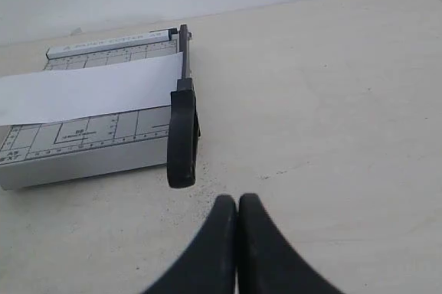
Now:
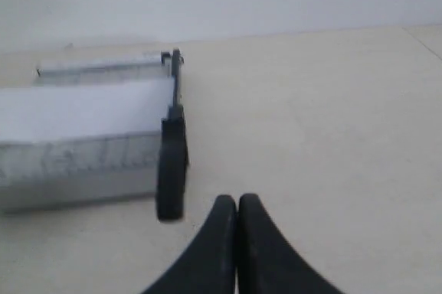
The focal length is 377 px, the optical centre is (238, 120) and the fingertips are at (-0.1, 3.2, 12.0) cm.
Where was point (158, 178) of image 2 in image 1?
[169, 147]
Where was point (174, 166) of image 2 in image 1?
[184, 135]
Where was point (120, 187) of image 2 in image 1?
[133, 159]
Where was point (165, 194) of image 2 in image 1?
[176, 161]
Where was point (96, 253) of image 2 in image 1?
[110, 221]
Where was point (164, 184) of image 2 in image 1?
[174, 153]
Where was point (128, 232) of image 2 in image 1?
[141, 200]
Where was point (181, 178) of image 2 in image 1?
[192, 146]
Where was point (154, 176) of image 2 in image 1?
[166, 147]
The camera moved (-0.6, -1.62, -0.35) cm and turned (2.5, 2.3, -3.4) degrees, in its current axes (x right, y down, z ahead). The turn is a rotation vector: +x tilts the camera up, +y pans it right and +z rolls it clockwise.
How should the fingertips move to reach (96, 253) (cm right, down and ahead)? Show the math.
Match in image 1: (110, 221)
Lens distortion: small, but there's too little parallax to triangulate reliably
Estimated depth ≈ 32.8 cm
Right of the camera = (x − centre x) × depth ÷ focal length = (96 − 238) × 32.8 ÷ 377 = -12.4 cm
Down from the camera = (y − centre y) × depth ÷ focal length = (253 − 120) × 32.8 ÷ 377 = 11.6 cm
Offset = (right, down, depth) − fingertips = (-12.4, 11.6, 32.8) − (-0.1, 3.2, 12.0) = (-12.3, 8.4, 20.8) cm
If I closed now, would that point be between the fingertips? no
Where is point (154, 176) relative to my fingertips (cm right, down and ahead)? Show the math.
Match in image 1: (166, 147)
Lens distortion: small
With the camera's turn undone = (166, 147) rotated by (-2.5, -2.3, 3.4) degrees = (148, 159)
Disparity in y = 159 − 176 = -17 px
Pixels from centre = 159 − 120 = 39 px
Depth = (focal length × move down − pixels from centre × move ahead) ÷ disparity = (377 × (-1.62) − 39 × (-0.35)) ÷ (-17) = (-610.74 − (-13.65)) ÷ (-17) = -597.09 ÷ (-17) = 35.1 cm
Right of the camera = (x − centre x) × depth ÷ focal length = (154 − 238) × 35.1 ÷ 377 = -7.8 cm
Down from the camera = (y − centre y) × depth ÷ focal length = (176 − 120) × 35.1 ÷ 377 = 5.2 cm
Offset = (right, down, depth) − fingertips = (-7.8, 5.2, 35.1) − (-0.1, 3.2, 12.0) = (-7.7, 2.0, 23.1) cm
If I closed now, would that point be between the fingertips? no
